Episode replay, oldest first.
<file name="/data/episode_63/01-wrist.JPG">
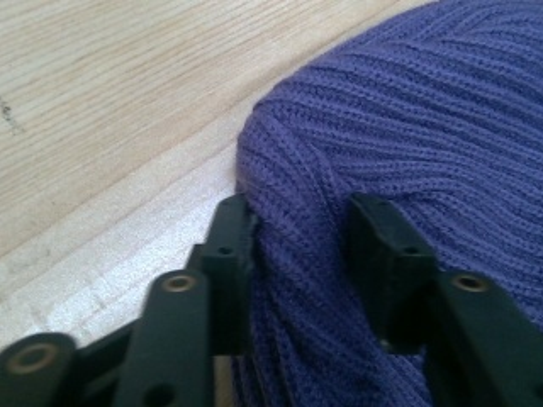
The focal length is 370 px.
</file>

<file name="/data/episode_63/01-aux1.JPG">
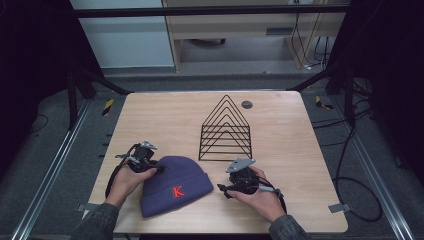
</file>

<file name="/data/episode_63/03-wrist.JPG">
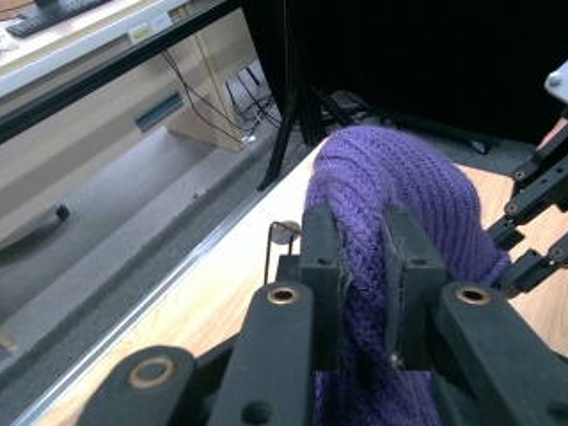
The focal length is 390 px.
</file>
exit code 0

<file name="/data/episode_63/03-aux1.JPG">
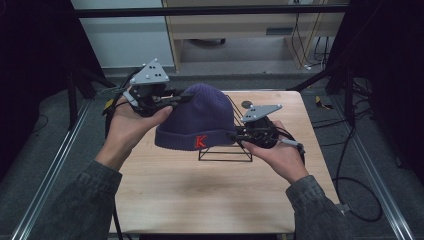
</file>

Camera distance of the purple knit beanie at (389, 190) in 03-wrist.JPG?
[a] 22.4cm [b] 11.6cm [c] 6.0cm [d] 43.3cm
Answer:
[b]
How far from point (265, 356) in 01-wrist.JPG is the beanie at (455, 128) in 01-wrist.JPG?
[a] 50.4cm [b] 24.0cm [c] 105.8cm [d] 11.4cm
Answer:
[d]
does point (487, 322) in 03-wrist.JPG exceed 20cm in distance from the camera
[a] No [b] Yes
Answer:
[a]
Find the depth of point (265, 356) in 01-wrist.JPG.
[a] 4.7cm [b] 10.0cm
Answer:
[b]
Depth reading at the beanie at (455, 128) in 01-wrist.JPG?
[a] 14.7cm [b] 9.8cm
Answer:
[a]
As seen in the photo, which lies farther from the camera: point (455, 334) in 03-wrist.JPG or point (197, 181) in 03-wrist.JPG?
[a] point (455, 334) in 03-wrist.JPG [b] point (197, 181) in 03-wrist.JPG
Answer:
[b]
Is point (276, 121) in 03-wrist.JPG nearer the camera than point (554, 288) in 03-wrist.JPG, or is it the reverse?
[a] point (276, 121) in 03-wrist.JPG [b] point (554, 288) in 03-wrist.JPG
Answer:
[b]
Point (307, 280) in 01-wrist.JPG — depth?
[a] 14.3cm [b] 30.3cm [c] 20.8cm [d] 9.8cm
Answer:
[d]
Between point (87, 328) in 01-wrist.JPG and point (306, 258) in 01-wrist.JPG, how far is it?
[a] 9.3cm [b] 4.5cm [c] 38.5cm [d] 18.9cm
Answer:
[a]
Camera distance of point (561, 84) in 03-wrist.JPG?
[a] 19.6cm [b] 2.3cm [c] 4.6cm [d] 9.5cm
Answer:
[a]
